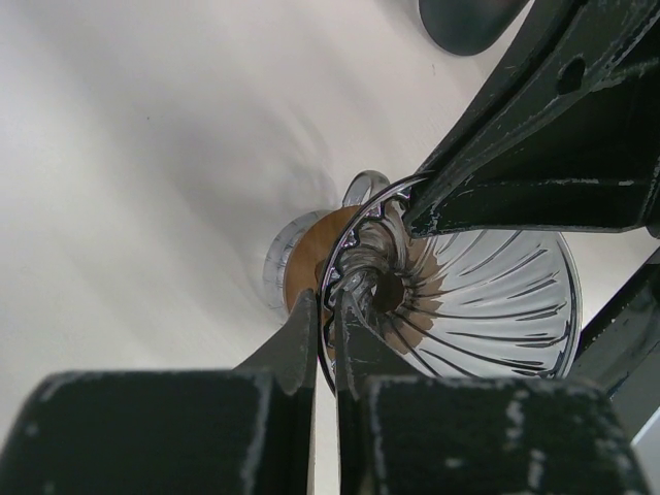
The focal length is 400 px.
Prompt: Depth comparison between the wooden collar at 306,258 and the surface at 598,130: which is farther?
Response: The wooden collar at 306,258.

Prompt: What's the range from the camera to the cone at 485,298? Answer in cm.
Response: 19.8 cm.

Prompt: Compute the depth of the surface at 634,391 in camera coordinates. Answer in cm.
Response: 44.1 cm.

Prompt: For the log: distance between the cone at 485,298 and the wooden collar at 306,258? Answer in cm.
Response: 10.0 cm.

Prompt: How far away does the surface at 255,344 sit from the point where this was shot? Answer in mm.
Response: 331 mm.

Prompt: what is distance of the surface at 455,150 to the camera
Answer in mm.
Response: 148 mm.

